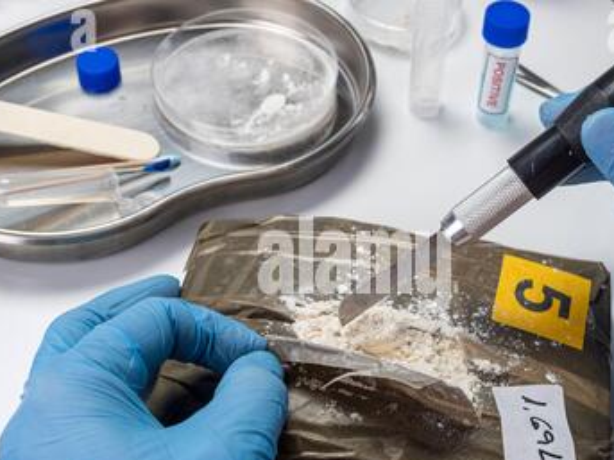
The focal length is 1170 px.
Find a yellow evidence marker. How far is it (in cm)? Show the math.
Pixel: (543, 301)
Endpoints: (500, 280), (586, 323)
Span in pixels = √((586 - 500)² + (323 - 280)²) = 96 px
Real span ≈ 4.0 cm
Depth = focal length · real span / span in pixels = 1170 · 4.0 / 96 = 48.8 cm
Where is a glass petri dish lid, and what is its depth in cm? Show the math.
Pixel: (246, 86)
Endpoints: (153, 85), (335, 88)
Span in pixels = √((335 - 153)² + (88 - 85)²) = 182 px
Real span ≈ 9.4 cm
Depth = focal length · real span / span in pixels = 1170 · 9.4 / 182 = 60.4 cm
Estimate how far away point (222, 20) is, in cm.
63.5
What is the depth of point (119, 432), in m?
0.415
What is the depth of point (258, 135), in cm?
57.7
